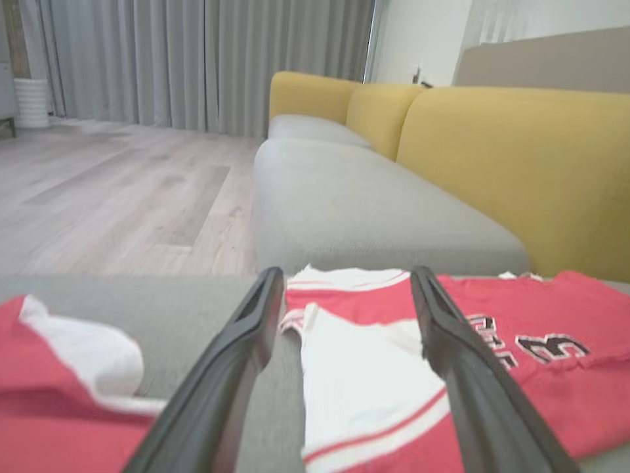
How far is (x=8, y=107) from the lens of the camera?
2182mm

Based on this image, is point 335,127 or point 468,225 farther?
point 335,127

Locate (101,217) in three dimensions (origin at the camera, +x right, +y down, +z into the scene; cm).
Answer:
(-83.5, -7.5, 132.3)

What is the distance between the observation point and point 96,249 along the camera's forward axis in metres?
1.101

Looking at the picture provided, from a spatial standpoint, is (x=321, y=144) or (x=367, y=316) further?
(x=321, y=144)

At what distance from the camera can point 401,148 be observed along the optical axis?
1.525m

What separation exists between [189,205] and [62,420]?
1.471m

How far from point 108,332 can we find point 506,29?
204.0 centimetres

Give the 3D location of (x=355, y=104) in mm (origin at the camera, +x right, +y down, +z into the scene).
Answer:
(305, -989, 2419)

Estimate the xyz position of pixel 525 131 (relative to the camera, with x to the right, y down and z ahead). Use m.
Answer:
(0.530, -0.265, 0.765)

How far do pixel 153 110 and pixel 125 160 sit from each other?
4.824ft

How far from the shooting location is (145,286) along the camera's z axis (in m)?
0.339

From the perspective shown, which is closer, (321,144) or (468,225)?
(468,225)

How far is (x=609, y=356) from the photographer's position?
0.251m

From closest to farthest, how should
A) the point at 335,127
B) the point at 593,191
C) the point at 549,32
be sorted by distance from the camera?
the point at 593,191 → the point at 549,32 → the point at 335,127

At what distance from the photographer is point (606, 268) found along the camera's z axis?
0.600 m

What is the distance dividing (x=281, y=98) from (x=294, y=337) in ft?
8.854

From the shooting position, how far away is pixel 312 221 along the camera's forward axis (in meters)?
0.611

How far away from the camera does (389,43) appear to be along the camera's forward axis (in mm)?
2647

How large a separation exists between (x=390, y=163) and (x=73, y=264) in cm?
108.2

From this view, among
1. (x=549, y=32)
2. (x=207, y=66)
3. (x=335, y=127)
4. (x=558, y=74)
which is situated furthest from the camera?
(x=207, y=66)

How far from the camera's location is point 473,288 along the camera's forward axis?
384 mm

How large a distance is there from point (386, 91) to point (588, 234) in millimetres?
1468
